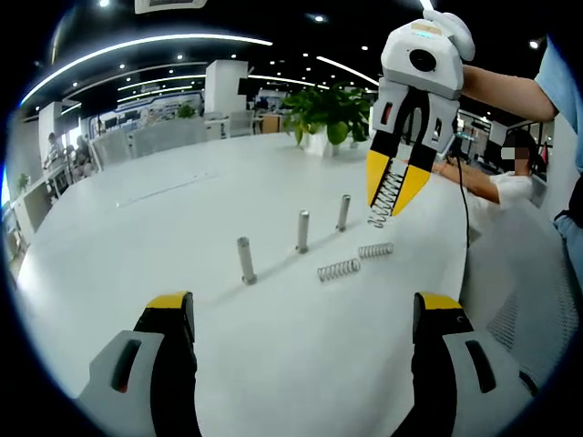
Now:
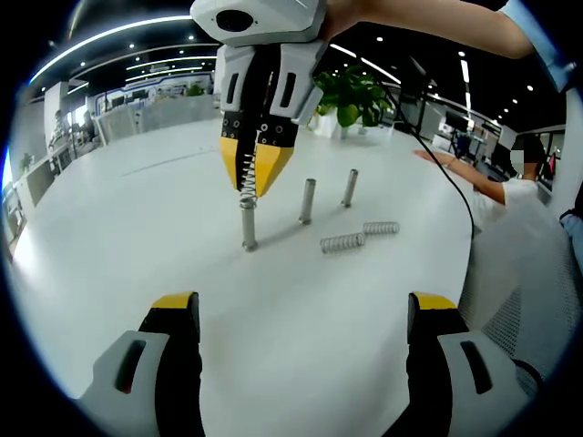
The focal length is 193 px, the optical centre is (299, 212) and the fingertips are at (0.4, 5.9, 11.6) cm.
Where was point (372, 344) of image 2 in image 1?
[372, 360]
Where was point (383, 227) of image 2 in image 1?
[377, 249]
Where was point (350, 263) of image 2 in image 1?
[347, 289]
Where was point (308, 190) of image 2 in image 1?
[302, 222]
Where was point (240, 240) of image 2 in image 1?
[240, 275]
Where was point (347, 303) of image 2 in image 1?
[345, 328]
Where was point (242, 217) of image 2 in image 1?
[239, 253]
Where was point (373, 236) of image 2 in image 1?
[368, 259]
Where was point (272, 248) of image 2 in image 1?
[271, 279]
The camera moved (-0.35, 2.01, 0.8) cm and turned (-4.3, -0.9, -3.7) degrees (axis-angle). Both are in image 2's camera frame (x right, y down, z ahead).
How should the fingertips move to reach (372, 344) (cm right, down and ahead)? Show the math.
In image 1: (372, 360)
Lens distortion: too large to triangulate
Depth by eye: about 12.4 cm
Right of the camera: about 6.0 cm
Down from the camera: about 11.0 cm
Offset = (right, down, depth) - fingertips = (6.0, 11.0, 12.4) - (0.4, 5.9, 11.6) = (5.6, 5.1, 0.8) cm
If I closed now, would that point be between the fingertips? no
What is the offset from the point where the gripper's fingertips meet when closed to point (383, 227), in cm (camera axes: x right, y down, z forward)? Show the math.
In image 1: (377, 249)
Lens distortion: too large to triangulate
Depth by eye: about 24.4 cm
Right of the camera: about 11.4 cm
Down from the camera: about 2.0 cm
Offset = (right, down, depth) - fingertips = (11.4, 2.0, 24.4) - (0.4, 5.9, 11.6) = (11.0, -3.9, 12.8) cm
If I closed now, would that point be between the fingertips? no
